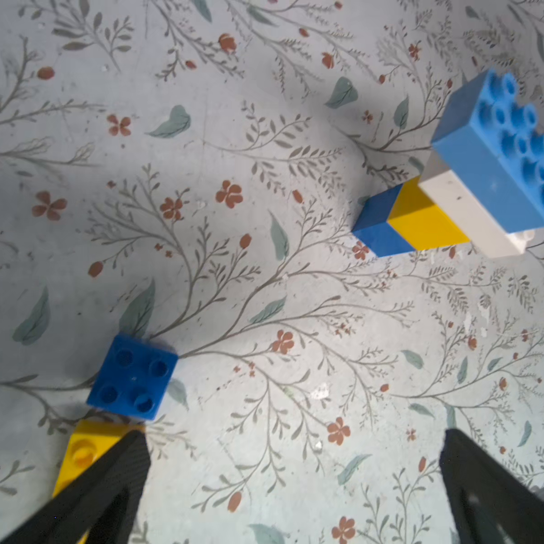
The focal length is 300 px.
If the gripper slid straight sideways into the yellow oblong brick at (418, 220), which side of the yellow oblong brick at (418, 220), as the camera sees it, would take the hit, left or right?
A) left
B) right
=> A)
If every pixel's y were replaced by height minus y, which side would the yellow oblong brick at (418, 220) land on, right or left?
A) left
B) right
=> B)
